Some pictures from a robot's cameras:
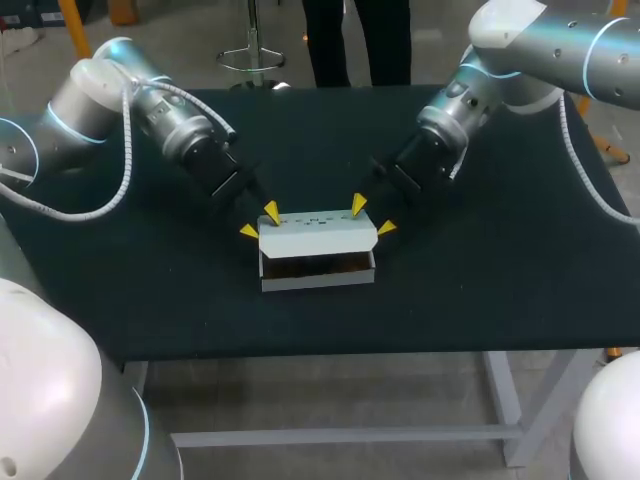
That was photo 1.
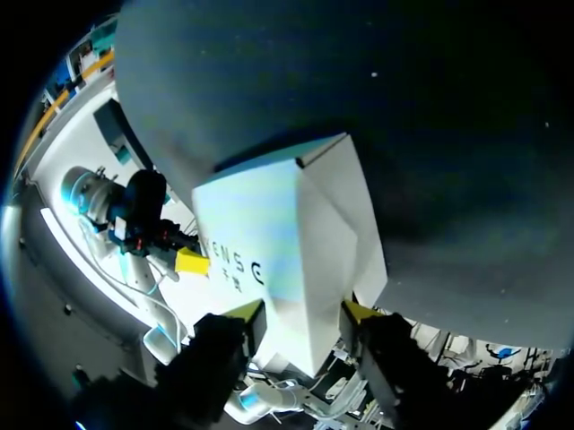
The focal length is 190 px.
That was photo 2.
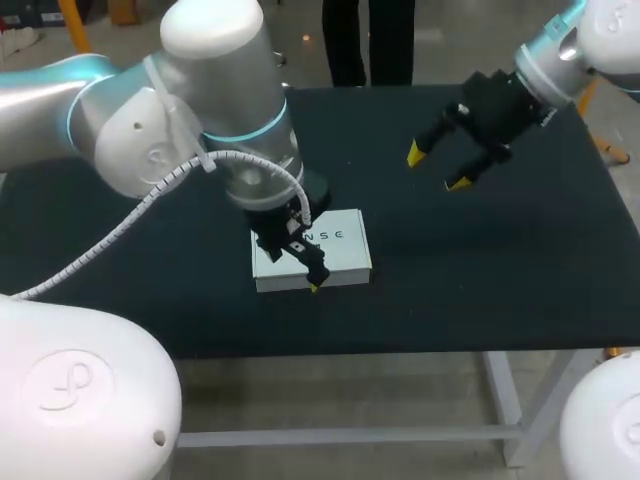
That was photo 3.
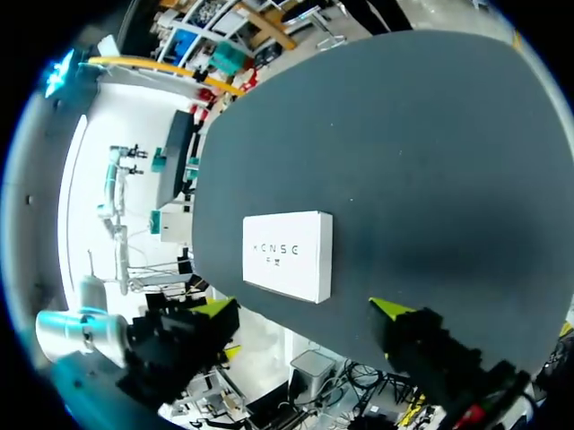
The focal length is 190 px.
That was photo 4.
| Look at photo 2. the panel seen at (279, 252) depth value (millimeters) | 90 |
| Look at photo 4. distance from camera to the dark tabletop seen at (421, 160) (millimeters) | 219 |
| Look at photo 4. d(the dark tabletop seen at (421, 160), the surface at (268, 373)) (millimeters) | 2196 |
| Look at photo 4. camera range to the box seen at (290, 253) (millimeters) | 325 |
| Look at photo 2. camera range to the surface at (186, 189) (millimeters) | 419 |
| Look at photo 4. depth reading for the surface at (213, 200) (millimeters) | 624 |
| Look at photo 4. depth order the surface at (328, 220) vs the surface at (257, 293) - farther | surface at (257, 293) |
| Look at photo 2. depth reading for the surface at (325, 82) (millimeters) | 67 |
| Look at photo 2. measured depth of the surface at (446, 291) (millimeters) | 119 |
